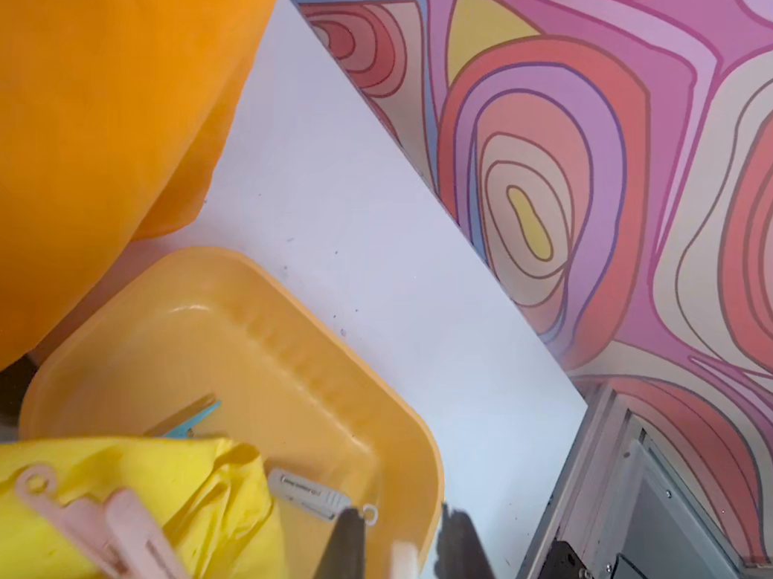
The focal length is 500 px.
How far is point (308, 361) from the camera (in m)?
0.376
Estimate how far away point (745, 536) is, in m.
0.610
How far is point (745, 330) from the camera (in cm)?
49.7
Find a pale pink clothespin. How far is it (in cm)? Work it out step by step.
Location: (112, 532)
Endpoints: (88, 558), (139, 500)
Size in the image = sqrt((139 - 88)^2 + (558 - 500)^2) = 77 px
True size ≈ 2.9 cm
Distance = focal length * true size / size in the image = 500 * 2.9 / 77 = 18.8 cm
